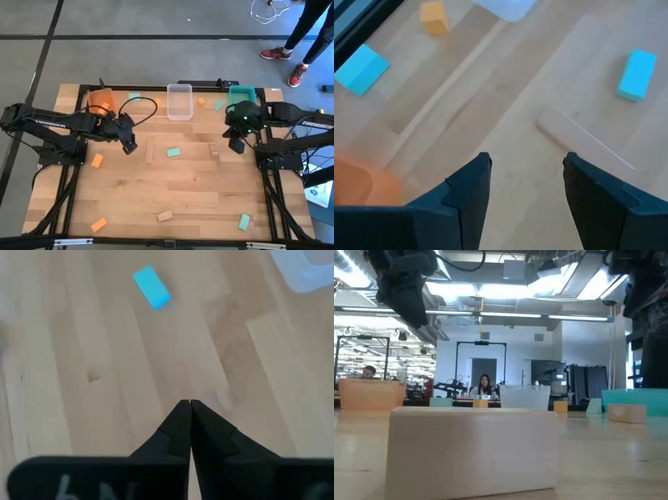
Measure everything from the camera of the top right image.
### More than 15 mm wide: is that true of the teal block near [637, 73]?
Yes.

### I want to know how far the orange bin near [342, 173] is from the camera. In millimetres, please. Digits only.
289

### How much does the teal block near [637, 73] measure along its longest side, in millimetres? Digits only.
64

